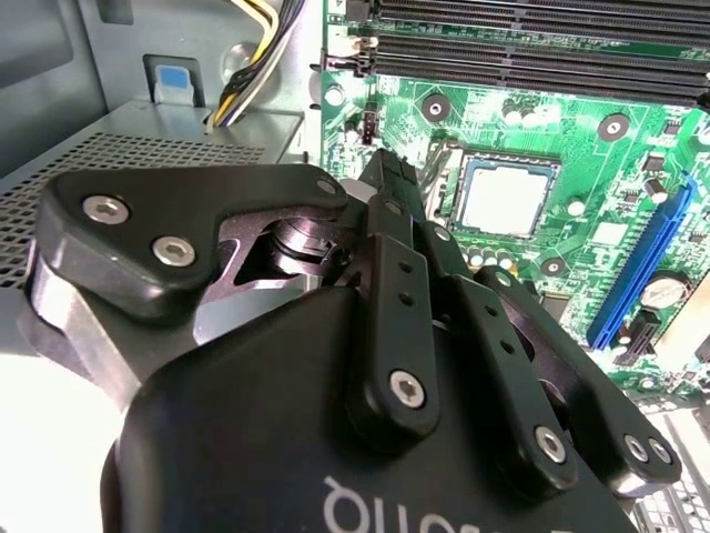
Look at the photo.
The z-distance from the camera to the spot at pixel [328, 351] is 0.078m.
The spot at pixel [643, 204] lies at roughly 0.203m from the camera.
The spot at pixel [226, 177] and the spot at pixel [494, 270] sit about 0.082m from each other.
